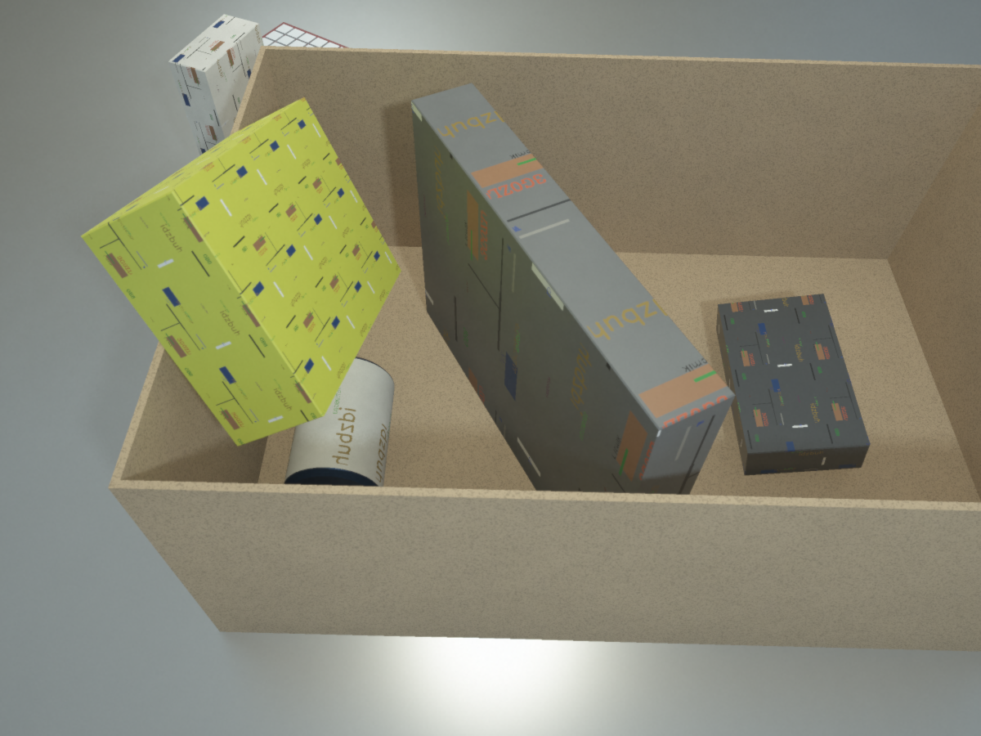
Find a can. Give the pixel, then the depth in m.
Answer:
(347,433), 0.592 m

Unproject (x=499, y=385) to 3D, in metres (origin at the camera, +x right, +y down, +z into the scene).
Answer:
(0.007, 0.014, 0.633)

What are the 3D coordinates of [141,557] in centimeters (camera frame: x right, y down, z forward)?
(-26.8, 14.6, 61.1)

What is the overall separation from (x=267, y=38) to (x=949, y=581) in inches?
37.38

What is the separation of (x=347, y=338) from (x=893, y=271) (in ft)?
1.916

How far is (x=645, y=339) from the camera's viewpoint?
442 millimetres

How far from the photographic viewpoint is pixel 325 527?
0.432m

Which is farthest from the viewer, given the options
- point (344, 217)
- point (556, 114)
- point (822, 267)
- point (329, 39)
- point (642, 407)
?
point (329, 39)

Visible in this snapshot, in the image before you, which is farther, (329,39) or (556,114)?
(329,39)

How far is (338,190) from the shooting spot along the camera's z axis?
555 millimetres

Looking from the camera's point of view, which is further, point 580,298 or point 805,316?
point 805,316

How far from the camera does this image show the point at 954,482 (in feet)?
2.160

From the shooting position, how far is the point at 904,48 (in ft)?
3.447

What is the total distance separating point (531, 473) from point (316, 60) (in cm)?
37.7

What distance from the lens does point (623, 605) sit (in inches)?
20.41

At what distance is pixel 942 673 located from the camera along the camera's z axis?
0.568 metres

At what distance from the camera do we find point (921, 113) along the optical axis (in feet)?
2.206

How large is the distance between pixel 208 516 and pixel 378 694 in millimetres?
210
